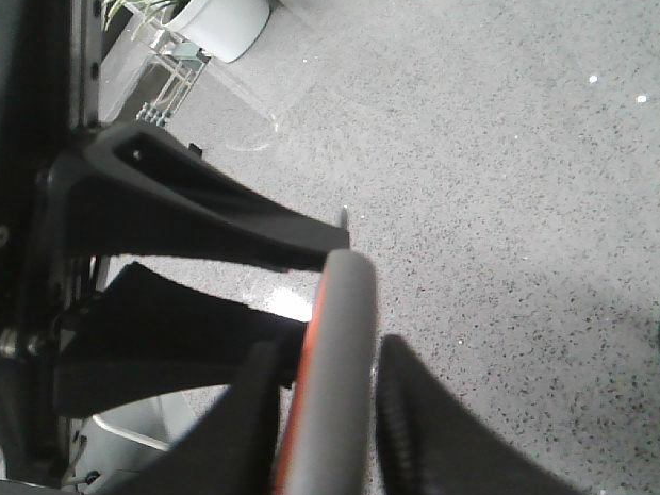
Query: what is distance of point 244,132 to the camera
Result: 79.2 centimetres
Query: How far away does point 44,342 sit from the point where this was shot?
Result: 14.6 centimetres
Query: Compute the norm of the vector from point 391,60 to point 231,196.
Result: 49.0 centimetres
Query: Quick sanity check: point 196,269 more than 48 centimetres out from the camera?
Result: yes
Query: What distance is there between point 44,342 and point 196,269?
Result: 55.1 centimetres
Query: Q: distance between point 565,54 and point 244,132?
Result: 49.2 centimetres
